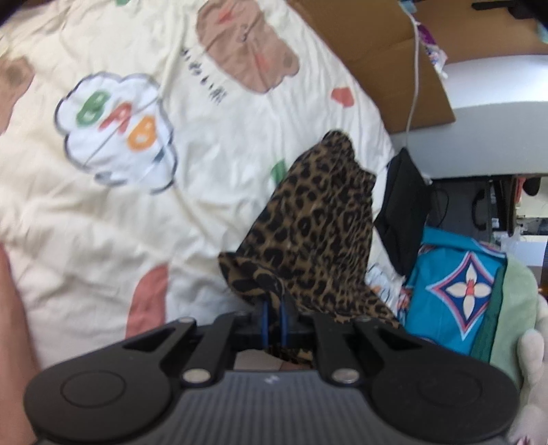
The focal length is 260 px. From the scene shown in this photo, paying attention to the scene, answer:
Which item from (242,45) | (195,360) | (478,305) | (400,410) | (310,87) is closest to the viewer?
(400,410)

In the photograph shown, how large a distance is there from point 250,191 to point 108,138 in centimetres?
17.8

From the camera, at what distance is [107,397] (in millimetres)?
40

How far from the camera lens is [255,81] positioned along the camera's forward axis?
31.2 centimetres

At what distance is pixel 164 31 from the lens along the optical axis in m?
0.210

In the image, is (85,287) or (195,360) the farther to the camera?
(85,287)

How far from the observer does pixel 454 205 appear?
817 mm

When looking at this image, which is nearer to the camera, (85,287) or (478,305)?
(85,287)

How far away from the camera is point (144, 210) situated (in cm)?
21.9

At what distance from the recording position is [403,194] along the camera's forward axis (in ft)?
1.831

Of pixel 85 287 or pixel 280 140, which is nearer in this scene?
pixel 85 287

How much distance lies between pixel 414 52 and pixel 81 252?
679mm

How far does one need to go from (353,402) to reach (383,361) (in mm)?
20

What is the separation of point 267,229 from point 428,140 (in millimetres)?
593

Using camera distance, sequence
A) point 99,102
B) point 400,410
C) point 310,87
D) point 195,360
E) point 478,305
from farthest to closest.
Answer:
point 478,305 > point 310,87 > point 99,102 > point 195,360 > point 400,410

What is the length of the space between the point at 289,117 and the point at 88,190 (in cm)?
29.4

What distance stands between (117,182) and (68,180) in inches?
2.02

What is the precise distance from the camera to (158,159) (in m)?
0.227

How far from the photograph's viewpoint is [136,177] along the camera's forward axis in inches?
8.37

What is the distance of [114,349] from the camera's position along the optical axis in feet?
0.198

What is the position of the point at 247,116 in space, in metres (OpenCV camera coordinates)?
(-0.033, -0.153, 0.305)

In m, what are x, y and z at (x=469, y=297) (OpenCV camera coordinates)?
(0.531, 0.178, 0.499)

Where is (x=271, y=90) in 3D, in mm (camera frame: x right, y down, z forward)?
(-2, -211, 330)
